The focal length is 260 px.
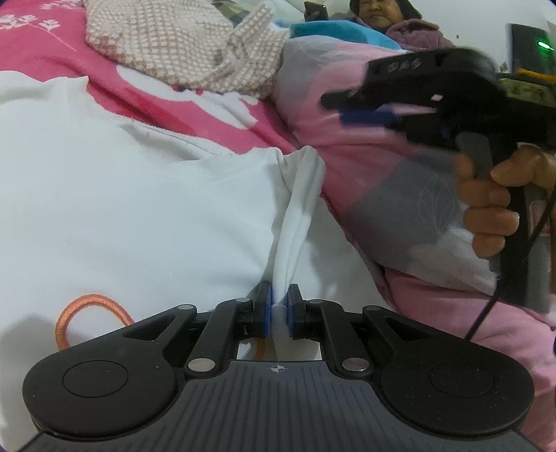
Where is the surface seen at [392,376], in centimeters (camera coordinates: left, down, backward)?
(-2.9, 3.7, -5.5)

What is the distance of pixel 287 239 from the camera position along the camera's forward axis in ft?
0.571

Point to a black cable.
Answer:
(487, 306)

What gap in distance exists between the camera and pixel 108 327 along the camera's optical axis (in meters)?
0.083

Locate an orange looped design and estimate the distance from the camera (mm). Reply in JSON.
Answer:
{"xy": [88, 313], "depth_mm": 80}

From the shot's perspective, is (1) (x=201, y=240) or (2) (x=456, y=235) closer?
(1) (x=201, y=240)

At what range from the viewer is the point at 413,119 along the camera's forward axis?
0.180 meters

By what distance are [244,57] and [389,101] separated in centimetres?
29.7

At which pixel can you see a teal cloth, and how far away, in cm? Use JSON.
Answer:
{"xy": [340, 33], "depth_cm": 30.2}

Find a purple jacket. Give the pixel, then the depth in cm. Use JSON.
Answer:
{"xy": [413, 34], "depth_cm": 54.7}

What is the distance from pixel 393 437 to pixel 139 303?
106 mm

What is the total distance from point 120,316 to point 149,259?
1.30 inches

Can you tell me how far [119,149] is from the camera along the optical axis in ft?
0.447

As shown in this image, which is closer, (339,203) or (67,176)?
(67,176)

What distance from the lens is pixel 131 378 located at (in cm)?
5.0

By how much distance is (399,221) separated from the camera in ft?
0.775

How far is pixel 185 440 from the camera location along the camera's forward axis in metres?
0.036

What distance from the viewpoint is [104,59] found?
0.196 metres

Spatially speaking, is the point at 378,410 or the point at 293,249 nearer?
the point at 378,410

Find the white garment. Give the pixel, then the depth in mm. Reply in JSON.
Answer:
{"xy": [138, 215], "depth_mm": 123}

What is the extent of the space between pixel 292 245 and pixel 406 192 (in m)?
0.134

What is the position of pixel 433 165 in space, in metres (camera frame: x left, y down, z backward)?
(-0.142, -0.059, -0.209)

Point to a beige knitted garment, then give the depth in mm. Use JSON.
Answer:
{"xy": [181, 41], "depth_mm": 270}
